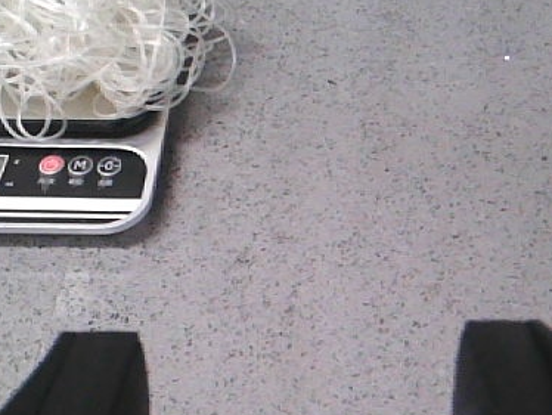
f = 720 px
Prompt: Need the camera-distance difference: the spot at (229, 143) minus the spot at (499, 290). Answer in a sentence.
Response: The depth of the spot at (229, 143) exceeds that of the spot at (499, 290) by 0.062 m.

Prompt: The spot at (111, 59) — depth? Answer in a sentence.
Response: The spot at (111, 59) appears at a camera distance of 0.346 m.

Prompt: What depth would a depth sensor at the camera report for the spot at (104, 220)? Answer in a sentence.
Response: In this image, the depth of the spot at (104, 220) is roughly 0.345 m.

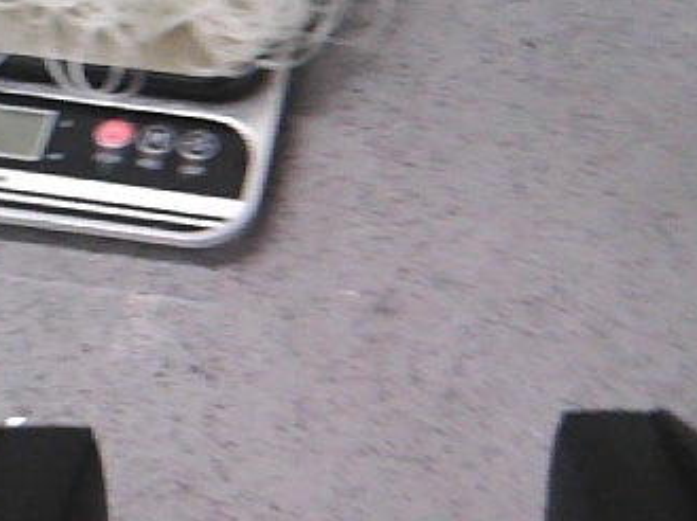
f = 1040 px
Prompt: Need the camera-distance difference: the spot at (475, 64) minus the spot at (566, 337). Answer in a sentence.
Response: The depth of the spot at (475, 64) exceeds that of the spot at (566, 337) by 0.064 m.

Prompt: The spot at (191, 100) — depth? Answer in a sentence.
Response: The spot at (191, 100) appears at a camera distance of 0.359 m.

Prompt: What depth would a depth sensor at the camera report for the spot at (28, 157)? Answer in a sentence.
Response: In this image, the depth of the spot at (28, 157) is roughly 0.345 m.

